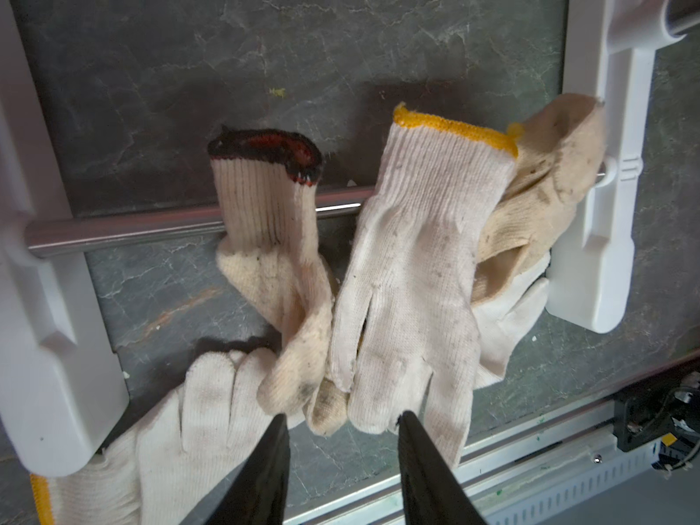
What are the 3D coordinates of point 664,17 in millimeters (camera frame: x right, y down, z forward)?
(174, -127, 166)

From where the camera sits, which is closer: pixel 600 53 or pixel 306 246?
pixel 306 246

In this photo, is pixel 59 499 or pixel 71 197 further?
pixel 59 499

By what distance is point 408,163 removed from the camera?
0.162 meters

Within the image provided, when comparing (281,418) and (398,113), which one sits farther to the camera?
(398,113)

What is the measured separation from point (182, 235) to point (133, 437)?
12.9 centimetres

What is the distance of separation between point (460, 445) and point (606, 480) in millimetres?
310

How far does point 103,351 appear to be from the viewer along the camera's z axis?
17.4cm

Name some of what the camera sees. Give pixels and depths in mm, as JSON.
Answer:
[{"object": "yellow-cuffed glove", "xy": [418, 255], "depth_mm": 165}]

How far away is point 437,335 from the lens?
0.172 metres

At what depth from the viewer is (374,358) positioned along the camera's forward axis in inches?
6.96

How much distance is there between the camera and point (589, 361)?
0.992 ft

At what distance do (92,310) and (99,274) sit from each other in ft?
0.068

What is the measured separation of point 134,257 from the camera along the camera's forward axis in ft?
0.587

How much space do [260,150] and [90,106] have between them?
0.371 feet

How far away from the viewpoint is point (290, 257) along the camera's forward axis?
6.06 inches

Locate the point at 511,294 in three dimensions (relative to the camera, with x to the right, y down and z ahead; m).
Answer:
(0.133, 0.024, 0.247)

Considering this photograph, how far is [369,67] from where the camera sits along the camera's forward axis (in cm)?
19.1
